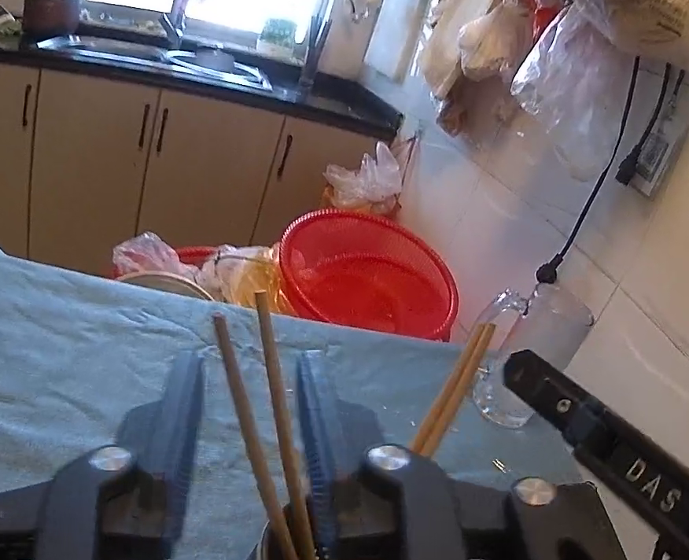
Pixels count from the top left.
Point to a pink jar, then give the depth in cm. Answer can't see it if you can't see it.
can't see it
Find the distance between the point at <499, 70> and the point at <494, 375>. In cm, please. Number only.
61.2
